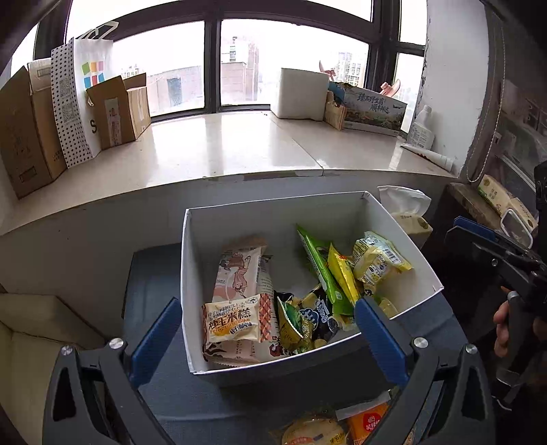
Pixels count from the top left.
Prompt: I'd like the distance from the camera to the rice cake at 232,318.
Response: 203 millimeters

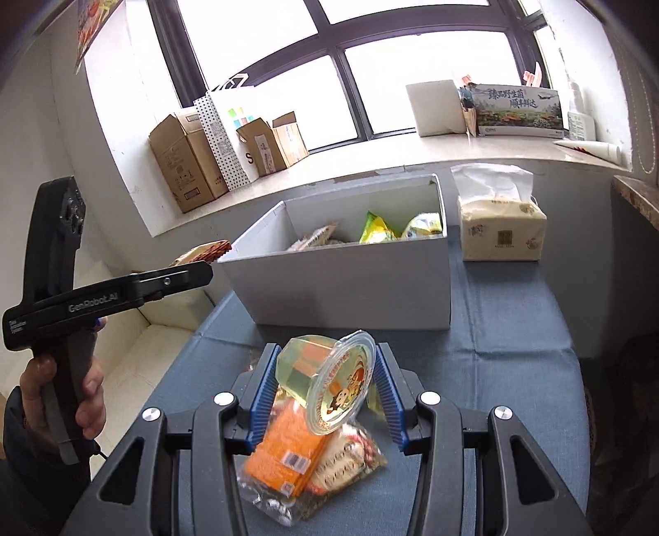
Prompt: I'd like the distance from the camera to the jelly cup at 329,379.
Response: 97 millimeters

